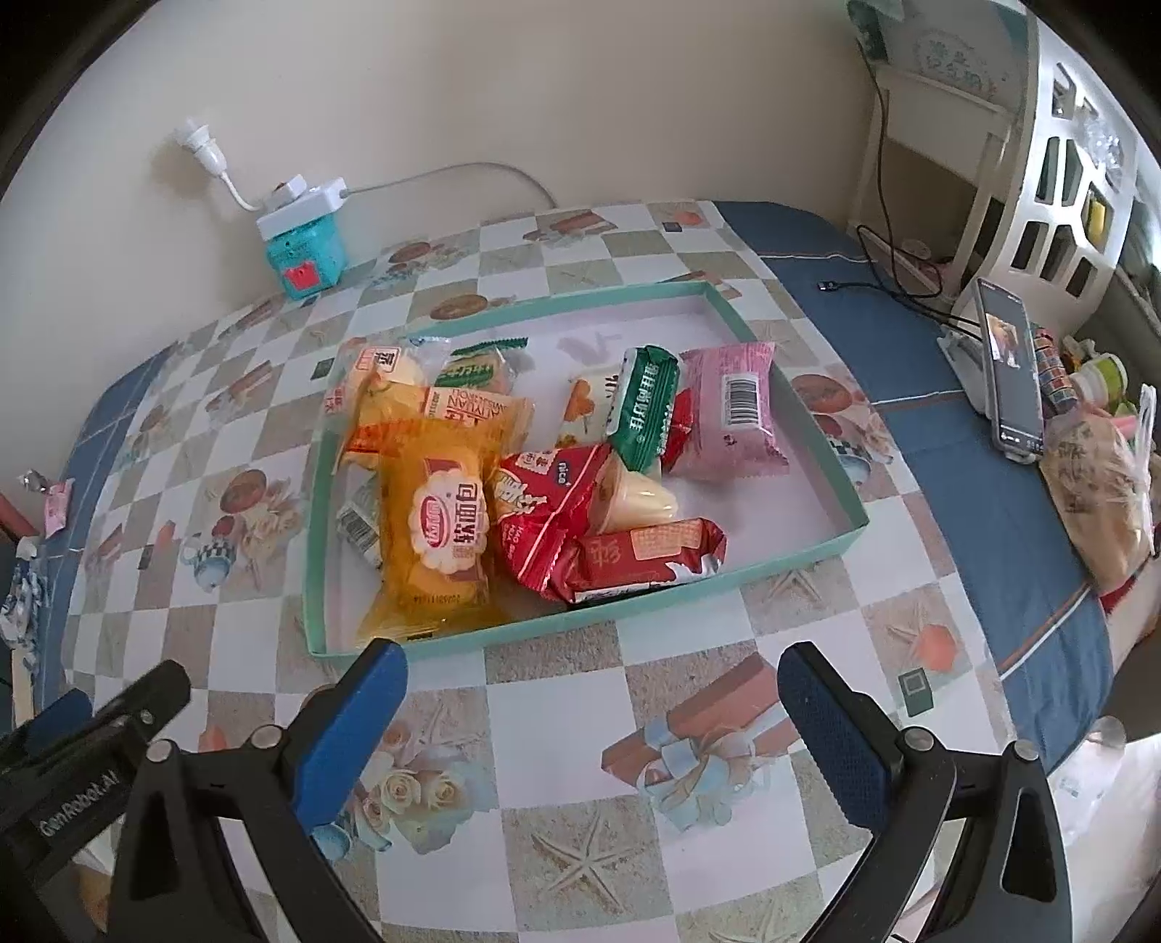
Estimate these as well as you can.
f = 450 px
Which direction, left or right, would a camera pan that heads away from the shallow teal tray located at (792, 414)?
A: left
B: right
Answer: A
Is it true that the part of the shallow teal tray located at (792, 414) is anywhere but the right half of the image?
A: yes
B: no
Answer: B
